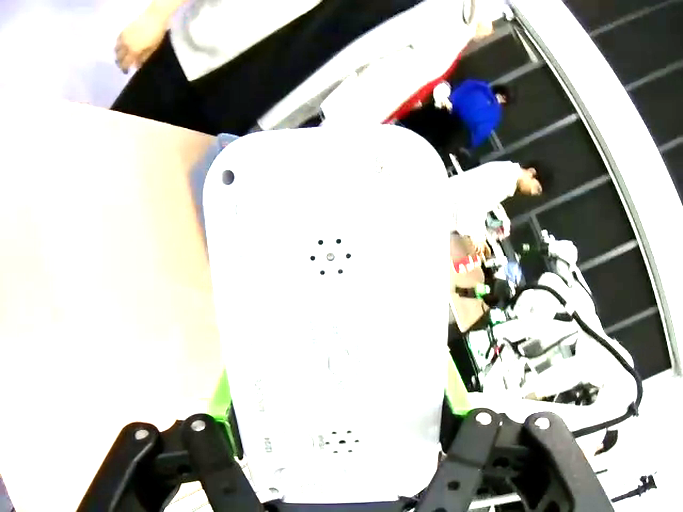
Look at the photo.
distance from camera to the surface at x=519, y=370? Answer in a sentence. The distance from the camera to the surface at x=519, y=370 is 2.58 meters.
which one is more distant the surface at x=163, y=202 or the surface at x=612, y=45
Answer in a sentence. Depth comparison of the surface at x=163, y=202 and the surface at x=612, y=45: the farther is the surface at x=612, y=45.
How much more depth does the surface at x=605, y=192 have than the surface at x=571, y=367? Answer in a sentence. The depth gap between the surface at x=571, y=367 and the farther surface at x=605, y=192 is 1.02 meters.
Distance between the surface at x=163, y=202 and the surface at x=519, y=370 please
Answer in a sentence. Measured in 3D, the distance from the surface at x=163, y=202 to the surface at x=519, y=370 is 2.72 meters.
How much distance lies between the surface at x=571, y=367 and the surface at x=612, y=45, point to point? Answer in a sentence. The real-world distance between the surface at x=571, y=367 and the surface at x=612, y=45 is approximately 3.81 meters.
